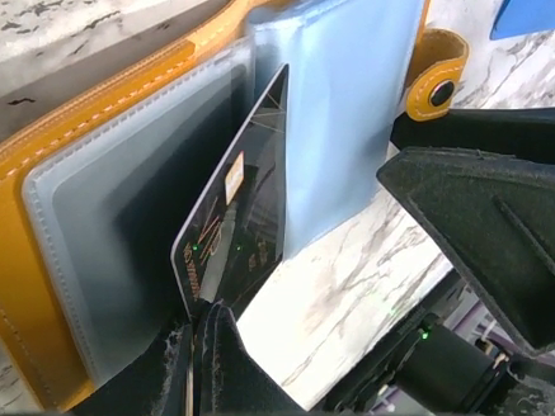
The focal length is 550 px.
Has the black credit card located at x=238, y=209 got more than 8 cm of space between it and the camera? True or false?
True
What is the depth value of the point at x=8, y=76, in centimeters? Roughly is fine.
Roughly 9 cm.
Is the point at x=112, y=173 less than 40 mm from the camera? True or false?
False
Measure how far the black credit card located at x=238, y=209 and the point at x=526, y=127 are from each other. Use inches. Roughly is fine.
It comes to 5 in.
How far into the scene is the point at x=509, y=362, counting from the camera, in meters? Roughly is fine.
0.42 m, roughly.
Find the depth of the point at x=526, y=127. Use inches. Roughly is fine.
Roughly 8 in.
